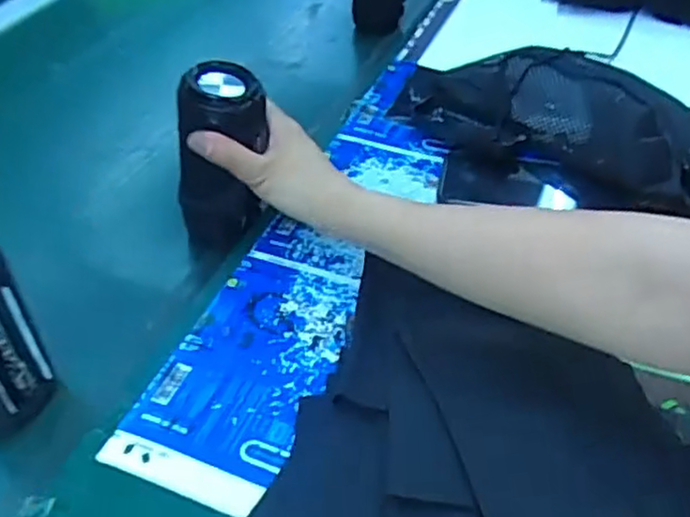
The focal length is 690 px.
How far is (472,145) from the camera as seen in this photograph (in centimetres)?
61.8

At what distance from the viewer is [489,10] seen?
857mm

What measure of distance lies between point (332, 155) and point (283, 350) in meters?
0.229

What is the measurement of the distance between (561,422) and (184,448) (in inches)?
9.02

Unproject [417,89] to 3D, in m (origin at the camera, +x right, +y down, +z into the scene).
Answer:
(0.072, -0.170, 0.685)

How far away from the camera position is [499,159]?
606mm

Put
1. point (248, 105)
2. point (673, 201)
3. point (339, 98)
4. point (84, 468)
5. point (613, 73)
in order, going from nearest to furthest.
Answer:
point (84, 468), point (248, 105), point (673, 201), point (613, 73), point (339, 98)

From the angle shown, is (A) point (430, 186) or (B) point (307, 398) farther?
(A) point (430, 186)

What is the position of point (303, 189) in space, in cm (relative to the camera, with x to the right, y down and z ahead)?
(-3.1, -5.2, 50.7)

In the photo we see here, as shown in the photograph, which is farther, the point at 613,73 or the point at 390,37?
the point at 390,37

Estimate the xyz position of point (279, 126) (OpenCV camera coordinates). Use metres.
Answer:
(-0.051, -0.102, 0.523)

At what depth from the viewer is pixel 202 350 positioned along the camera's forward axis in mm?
479

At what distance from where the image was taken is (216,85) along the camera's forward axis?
49.3 cm

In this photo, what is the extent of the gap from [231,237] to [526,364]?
26.2 centimetres

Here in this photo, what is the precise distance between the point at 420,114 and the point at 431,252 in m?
0.241

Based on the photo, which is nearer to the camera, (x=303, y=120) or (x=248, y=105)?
(x=248, y=105)

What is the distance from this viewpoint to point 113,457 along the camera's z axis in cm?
41.8

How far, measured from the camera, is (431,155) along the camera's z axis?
64.0 cm

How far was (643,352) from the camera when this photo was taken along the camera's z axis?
362mm

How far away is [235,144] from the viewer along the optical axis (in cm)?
49.2

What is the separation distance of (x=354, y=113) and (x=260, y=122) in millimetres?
198

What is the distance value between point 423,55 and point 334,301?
1.317ft

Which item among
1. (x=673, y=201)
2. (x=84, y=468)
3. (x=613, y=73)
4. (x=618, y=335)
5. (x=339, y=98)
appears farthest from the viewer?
(x=339, y=98)
